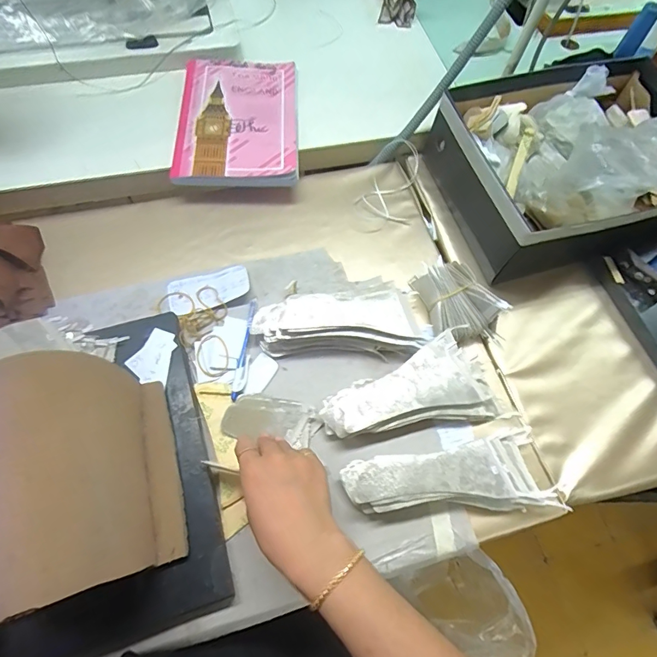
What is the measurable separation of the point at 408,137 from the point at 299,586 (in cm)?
58.6

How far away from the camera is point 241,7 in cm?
72.7

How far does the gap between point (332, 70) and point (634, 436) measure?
69.4 cm

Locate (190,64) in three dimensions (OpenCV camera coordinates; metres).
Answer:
(-0.217, -0.415, 0.658)

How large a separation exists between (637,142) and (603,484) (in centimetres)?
38.2

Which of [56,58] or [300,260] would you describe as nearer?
[300,260]

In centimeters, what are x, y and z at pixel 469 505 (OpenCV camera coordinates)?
(14.3, 18.0, 42.5)

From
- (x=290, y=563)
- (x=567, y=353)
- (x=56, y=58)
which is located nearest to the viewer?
(x=290, y=563)

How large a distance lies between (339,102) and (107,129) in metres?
0.390

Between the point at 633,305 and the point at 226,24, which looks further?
the point at 226,24

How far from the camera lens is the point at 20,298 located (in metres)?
0.491

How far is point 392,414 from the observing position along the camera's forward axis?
17.57 inches

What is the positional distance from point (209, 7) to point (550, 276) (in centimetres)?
71.6

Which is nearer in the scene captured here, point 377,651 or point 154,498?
point 377,651

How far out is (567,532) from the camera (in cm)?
109.1

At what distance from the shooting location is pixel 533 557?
106.4 cm

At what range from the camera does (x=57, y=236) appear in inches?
22.37

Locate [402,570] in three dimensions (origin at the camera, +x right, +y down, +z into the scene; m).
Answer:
(0.072, 0.238, 0.414)

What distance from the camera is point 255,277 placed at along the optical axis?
543mm

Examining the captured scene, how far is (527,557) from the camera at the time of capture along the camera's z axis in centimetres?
106.5

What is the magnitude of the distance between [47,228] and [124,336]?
0.748 feet

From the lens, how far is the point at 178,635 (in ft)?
1.247

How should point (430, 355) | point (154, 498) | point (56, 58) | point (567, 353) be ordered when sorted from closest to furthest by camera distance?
point (154, 498) < point (430, 355) < point (567, 353) < point (56, 58)
